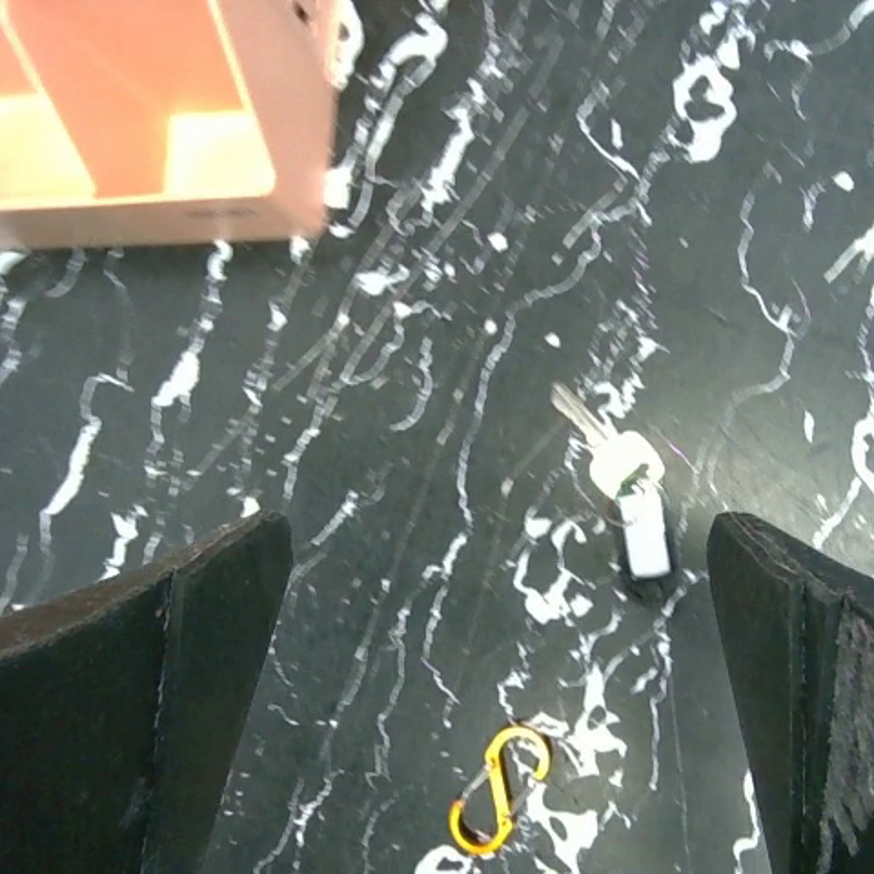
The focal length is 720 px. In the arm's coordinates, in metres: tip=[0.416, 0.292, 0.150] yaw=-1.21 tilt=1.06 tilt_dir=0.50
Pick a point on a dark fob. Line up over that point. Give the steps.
Dark fob: at (645, 548)
Going straight down, the gripper lands at: (589, 541)
Gap right in the picture ≈ 0.021 m
Gap up in the picture ≈ -0.004 m
Picture right, in the arm's axes = (cos(yaw), sin(yaw)) = (cos(-1.21), sin(-1.21)) = (0.353, -0.936)
Picture up, in the arm's axes = (-sin(yaw), cos(yaw)) = (0.936, 0.353)
Move = gap right * picture right + gap up * picture up = 0.021 * (0.353, -0.936) + (-0.004) * (0.936, 0.353) = (0.004, -0.021) m
New position = tip + move = (0.416, 0.292) + (0.004, -0.021) = (0.420, 0.271) m
Length of the move = sqrt(0.004^2 + (-0.021)^2) = 0.021 m
Lined up to begin with (within 0.02 m)? 0.021 >= 0.02, so no
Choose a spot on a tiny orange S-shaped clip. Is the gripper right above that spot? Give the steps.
Tiny orange S-shaped clip: at (499, 792)
Going straight down, the gripper lands at: (589, 541)
Gap right in the picture ≈ -0.035 m
Gap up in the picture ≈ -0.093 m
Picture right, in the arm's axes = (cos(yaw), sin(yaw)) = (cos(-1.21), sin(-1.21)) = (0.353, -0.936)
Picture up, in the arm's axes = (-sin(yaw), cos(yaw)) = (0.936, 0.353)
Move = gap right * picture right + gap up * picture up = -0.035 * (0.353, -0.936) + (-0.093) * (0.936, 0.353) = (-0.099, 0.000) m
New position = tip + move = (0.416, 0.292) + (-0.099, 0.000) = (0.317, 0.292) m
Length of the move = sqrt((-0.099)^2 + 0.000^2) = 0.099 m
Lined up (within 0.02 m)? 0.099 >= 0.02, so no
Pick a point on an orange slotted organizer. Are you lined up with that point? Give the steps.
Orange slotted organizer: at (135, 128)
Going straight down, the gripper lands at: (589, 541)
Gap right in the picture ≈ -0.193 m
Gap up in the picture ≈ 0.182 m
Picture right, in the arm's axes = (cos(yaw), sin(yaw)) = (cos(-1.21), sin(-1.21)) = (0.353, -0.936)
Picture up, in the arm's axes = (-sin(yaw), cos(yaw)) = (0.936, 0.353)
Move = gap right * picture right + gap up * picture up = -0.193 * (0.353, -0.936) + 0.182 * (0.936, 0.353) = (0.102, 0.245) m
New position = tip + move = (0.416, 0.292) + (0.102, 0.245) = (0.518, 0.537) m
Length of the move = sqrt(0.102^2 + 0.245^2) = 0.265 m
Lined up (within 0.02 m)? 0.265 >= 0.02, so no
